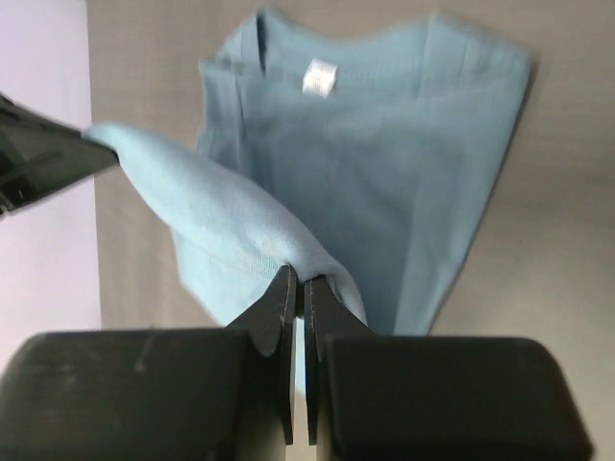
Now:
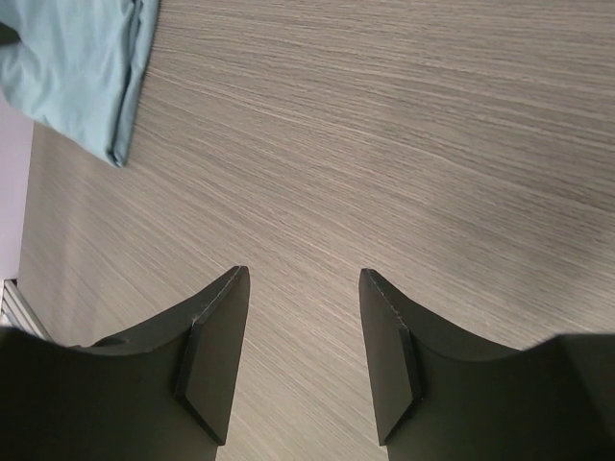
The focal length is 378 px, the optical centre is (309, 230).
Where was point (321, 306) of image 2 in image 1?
hidden
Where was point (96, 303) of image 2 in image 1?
hidden
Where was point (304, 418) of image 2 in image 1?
out of view
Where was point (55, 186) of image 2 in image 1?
[117, 255]
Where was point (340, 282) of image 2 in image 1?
hidden
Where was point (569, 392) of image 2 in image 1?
on the gripper
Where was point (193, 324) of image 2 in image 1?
on the gripper
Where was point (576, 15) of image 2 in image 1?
out of view
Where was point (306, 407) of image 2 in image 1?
out of view
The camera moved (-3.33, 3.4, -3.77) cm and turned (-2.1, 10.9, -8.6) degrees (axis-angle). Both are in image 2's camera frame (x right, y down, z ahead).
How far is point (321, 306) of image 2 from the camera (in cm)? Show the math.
In image 1: hidden, so can't triangulate
Estimated depth ≈ 31.2 cm
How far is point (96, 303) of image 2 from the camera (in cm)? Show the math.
In image 1: hidden, so can't triangulate
Estimated depth ≈ 55.2 cm
